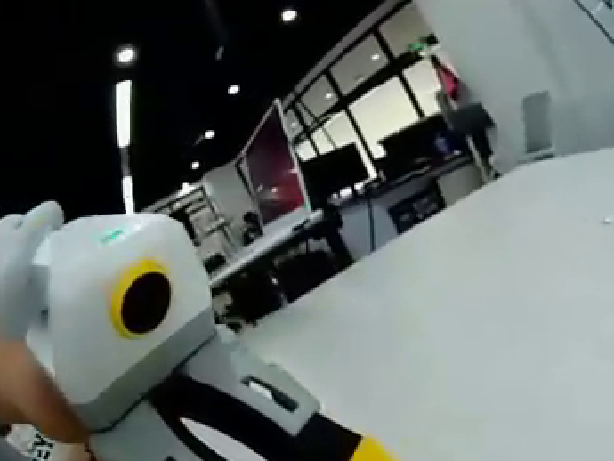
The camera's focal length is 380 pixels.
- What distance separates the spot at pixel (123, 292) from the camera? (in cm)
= 10.8
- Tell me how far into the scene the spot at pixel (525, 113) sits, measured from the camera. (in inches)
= 79.4
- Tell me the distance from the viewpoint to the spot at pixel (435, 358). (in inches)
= 10.6
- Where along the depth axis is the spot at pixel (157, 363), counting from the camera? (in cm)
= 12.7
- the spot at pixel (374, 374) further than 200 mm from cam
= yes
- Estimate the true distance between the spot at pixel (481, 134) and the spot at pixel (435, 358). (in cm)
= 242.5
